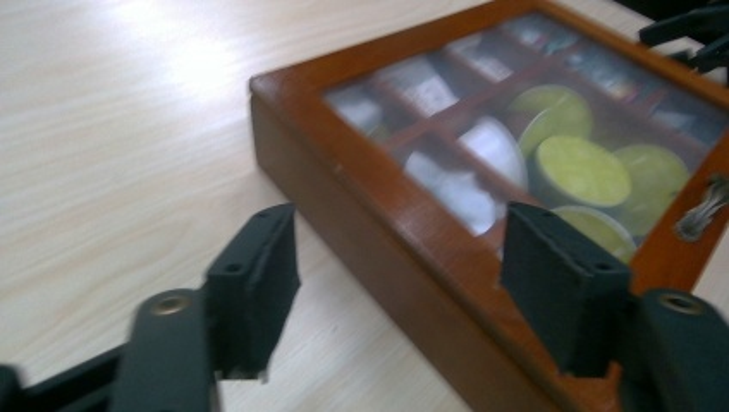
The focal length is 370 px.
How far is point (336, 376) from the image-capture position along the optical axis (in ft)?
0.533

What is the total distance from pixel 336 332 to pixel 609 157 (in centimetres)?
18.1

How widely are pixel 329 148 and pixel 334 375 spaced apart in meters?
0.100

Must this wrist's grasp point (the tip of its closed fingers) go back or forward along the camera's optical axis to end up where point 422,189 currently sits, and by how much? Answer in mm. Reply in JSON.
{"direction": "forward", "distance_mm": 47}

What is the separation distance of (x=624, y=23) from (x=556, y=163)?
409mm

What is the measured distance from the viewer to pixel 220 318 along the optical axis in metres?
0.069

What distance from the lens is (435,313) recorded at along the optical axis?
0.151 m

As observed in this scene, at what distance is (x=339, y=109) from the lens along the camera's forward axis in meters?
0.194

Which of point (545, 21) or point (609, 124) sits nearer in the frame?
point (609, 124)

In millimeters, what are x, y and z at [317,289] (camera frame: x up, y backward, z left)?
(-41, -185, 24)

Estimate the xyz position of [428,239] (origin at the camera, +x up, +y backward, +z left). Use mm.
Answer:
(-13, -146, -25)

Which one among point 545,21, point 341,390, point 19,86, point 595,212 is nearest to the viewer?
point 341,390

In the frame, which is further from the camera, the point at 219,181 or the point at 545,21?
the point at 545,21

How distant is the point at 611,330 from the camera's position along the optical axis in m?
0.069

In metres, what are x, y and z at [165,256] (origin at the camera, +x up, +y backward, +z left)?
(-0.025, -0.182, 0.097)

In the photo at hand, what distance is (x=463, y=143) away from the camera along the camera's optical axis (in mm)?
195

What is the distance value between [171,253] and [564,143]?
0.220m

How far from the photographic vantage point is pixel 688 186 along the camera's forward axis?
0.632ft

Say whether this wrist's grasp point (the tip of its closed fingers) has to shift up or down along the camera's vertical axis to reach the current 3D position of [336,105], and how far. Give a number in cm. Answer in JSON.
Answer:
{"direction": "up", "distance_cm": 6.0}

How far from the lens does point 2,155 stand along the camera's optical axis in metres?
0.199

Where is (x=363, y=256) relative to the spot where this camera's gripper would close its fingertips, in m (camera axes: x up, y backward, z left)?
(-0.016, -0.063, 0.010)

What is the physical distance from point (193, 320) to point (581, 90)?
26.9 cm

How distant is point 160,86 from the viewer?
0.252 metres

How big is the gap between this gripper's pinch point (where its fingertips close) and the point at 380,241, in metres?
0.046

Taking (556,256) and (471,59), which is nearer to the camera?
(556,256)

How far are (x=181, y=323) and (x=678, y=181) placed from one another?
24.5 centimetres

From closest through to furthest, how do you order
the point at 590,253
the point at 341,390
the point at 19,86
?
the point at 590,253
the point at 341,390
the point at 19,86
